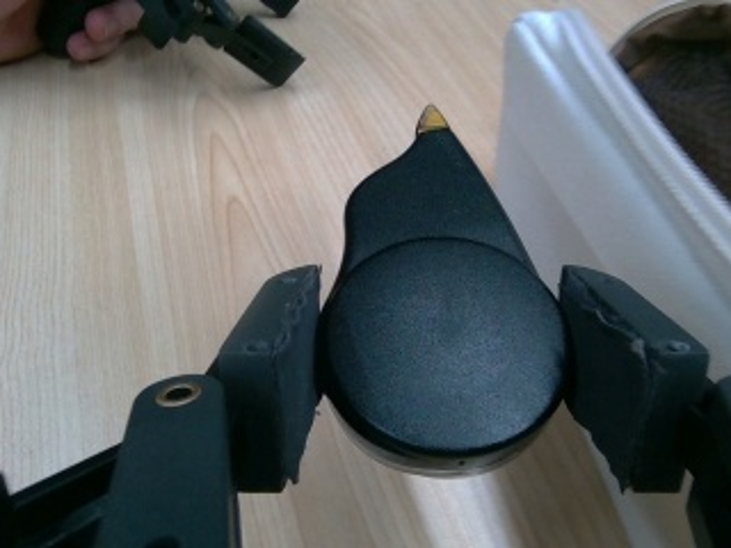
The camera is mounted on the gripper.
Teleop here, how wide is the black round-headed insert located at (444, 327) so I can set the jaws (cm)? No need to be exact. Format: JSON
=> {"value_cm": 4}
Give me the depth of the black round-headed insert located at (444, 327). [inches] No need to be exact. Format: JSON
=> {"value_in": 3}
